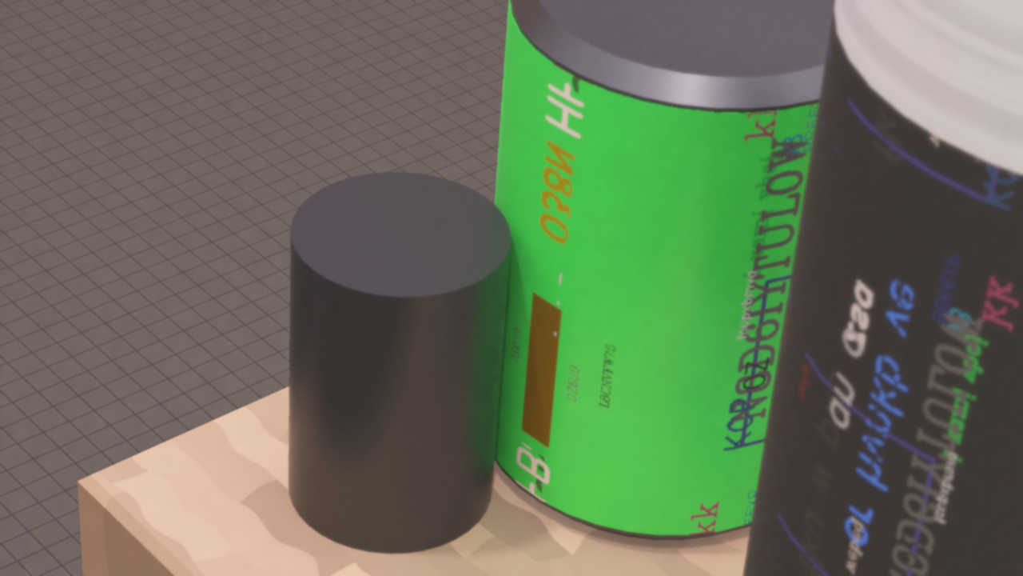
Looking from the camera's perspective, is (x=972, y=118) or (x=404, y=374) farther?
(x=404, y=374)

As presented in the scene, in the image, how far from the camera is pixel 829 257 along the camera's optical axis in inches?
14.01

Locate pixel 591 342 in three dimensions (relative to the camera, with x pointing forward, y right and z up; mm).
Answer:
(459, 15, -10)

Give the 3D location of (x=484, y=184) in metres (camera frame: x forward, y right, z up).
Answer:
(2.109, -0.024, 0.092)

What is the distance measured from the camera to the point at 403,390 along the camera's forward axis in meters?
0.455

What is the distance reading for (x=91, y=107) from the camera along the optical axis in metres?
2.172

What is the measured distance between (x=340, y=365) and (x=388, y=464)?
0.95 inches

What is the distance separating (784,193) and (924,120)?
0.365 ft

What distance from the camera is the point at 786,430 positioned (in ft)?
1.251

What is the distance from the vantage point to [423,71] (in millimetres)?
2261

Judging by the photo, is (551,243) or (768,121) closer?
(768,121)

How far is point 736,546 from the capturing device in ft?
1.601

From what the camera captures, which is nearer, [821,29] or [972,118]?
[972,118]

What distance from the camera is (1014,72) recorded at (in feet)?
1.024

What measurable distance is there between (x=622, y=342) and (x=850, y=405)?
102mm

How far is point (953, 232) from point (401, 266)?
0.146 metres

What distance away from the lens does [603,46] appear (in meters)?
0.430

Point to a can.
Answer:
[650,250]
